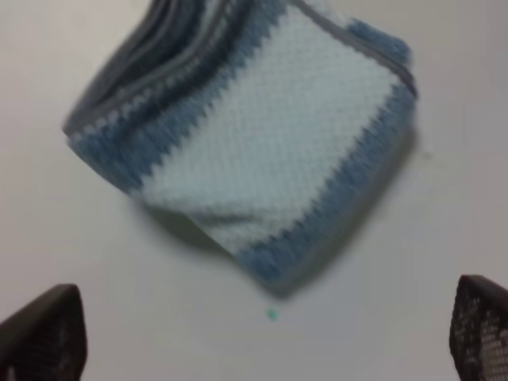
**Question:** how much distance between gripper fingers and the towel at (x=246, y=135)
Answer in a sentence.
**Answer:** From the end effector fingertips to the towel at (x=246, y=135) it is 19.6 cm.

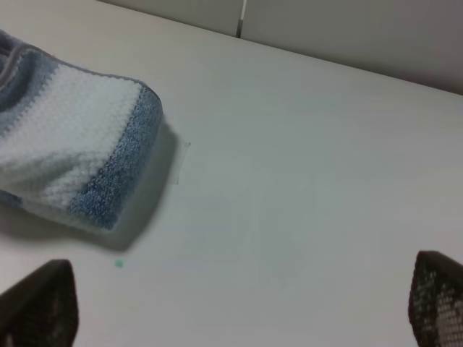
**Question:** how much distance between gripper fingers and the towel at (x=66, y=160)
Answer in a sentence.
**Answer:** From the end effector fingertips to the towel at (x=66, y=160) it is 30.4 cm.

